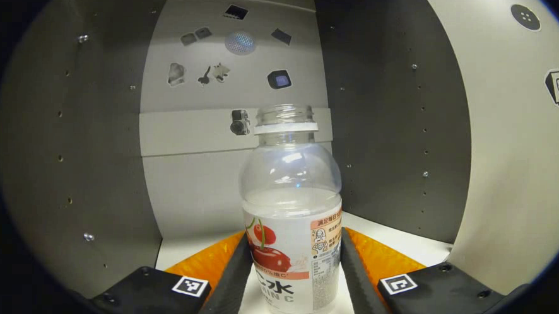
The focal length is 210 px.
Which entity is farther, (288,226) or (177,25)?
(177,25)

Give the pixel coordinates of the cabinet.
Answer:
(99,163)

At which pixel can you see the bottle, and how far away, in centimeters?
(293, 214), 9.5 centimeters

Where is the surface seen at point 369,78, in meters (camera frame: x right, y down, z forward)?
(0.142, -0.141, 0.275)

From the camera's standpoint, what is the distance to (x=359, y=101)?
30.4 centimetres

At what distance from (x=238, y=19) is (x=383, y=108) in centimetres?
33.6

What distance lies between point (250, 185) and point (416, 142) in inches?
8.92

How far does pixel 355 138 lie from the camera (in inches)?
12.80

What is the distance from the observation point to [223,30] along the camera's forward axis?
30.0 cm

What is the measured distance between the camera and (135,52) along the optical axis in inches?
7.67

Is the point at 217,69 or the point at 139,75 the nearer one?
the point at 139,75

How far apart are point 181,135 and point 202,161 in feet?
0.180

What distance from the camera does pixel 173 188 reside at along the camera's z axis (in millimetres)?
283

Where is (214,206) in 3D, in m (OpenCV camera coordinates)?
(-0.105, 0.092, 0.308)

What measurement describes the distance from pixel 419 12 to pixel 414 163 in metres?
0.242

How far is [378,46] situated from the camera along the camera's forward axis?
241 millimetres

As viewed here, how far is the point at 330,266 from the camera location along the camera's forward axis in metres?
0.104

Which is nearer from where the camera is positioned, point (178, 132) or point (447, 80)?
point (447, 80)

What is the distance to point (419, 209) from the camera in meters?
0.221
